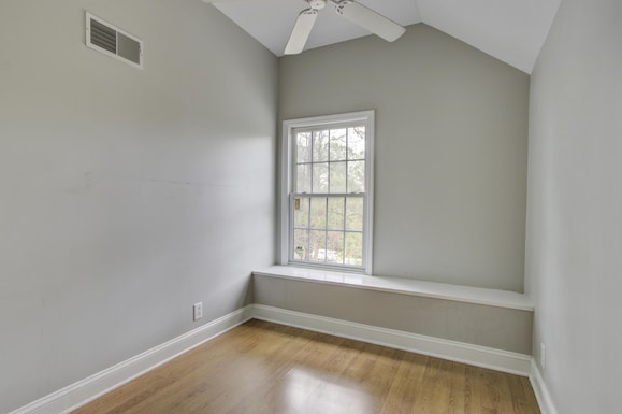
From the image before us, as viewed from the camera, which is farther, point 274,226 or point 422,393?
point 274,226

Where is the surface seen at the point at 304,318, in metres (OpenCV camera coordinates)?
(-0.06, 1.10, 3.01)

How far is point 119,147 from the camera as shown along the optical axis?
2018 millimetres

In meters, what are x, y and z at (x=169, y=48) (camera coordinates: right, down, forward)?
(-1.07, -1.19, 2.34)

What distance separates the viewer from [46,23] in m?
1.65

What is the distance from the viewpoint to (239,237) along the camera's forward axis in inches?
120

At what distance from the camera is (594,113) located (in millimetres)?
1200

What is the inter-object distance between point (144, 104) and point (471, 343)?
301 cm

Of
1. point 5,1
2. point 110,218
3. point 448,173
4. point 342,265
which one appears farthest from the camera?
point 342,265

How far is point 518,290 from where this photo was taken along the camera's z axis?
2.56 meters

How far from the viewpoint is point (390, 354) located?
2523 millimetres

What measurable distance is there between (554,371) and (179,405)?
2.13 metres

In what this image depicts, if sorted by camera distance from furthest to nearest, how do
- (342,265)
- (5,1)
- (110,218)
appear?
(342,265)
(110,218)
(5,1)

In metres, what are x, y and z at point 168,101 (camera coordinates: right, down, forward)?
(-1.08, -0.79, 2.33)

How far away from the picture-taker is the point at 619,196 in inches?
39.2

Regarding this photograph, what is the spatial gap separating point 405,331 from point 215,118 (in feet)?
8.13

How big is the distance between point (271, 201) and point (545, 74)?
8.55 ft

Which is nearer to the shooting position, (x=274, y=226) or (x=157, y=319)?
(x=157, y=319)

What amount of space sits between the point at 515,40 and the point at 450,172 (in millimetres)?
1070

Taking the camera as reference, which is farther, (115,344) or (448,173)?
(448,173)

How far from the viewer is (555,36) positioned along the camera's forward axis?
1732mm

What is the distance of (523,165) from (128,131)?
301 centimetres

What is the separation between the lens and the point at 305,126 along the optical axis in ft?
11.5
